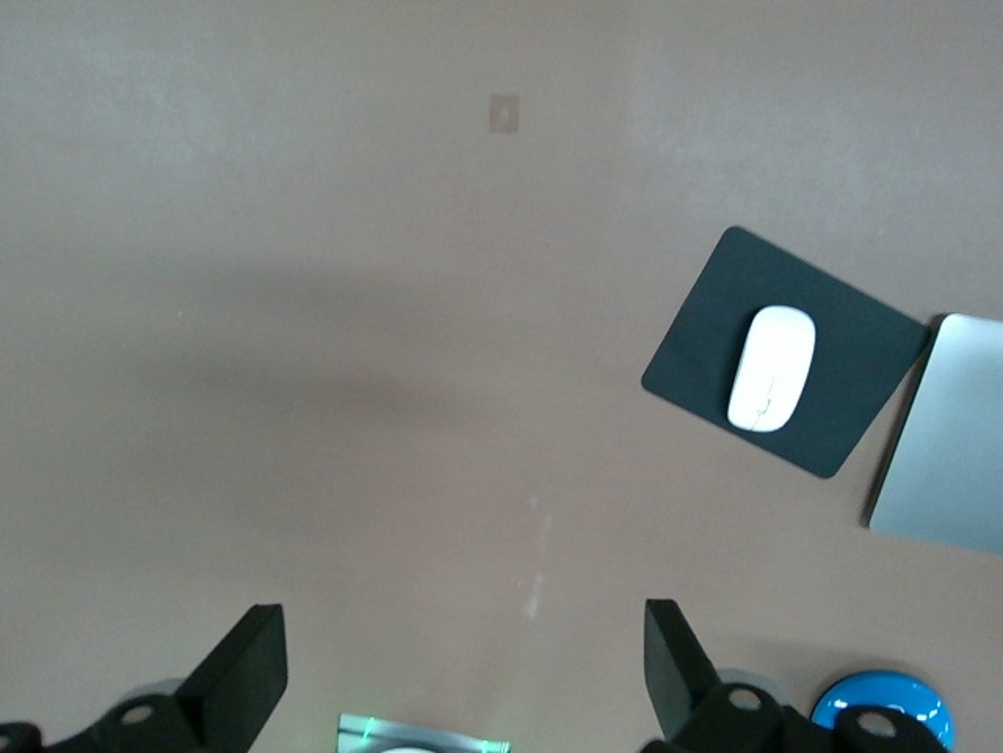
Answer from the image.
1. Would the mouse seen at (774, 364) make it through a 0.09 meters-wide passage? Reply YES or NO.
YES
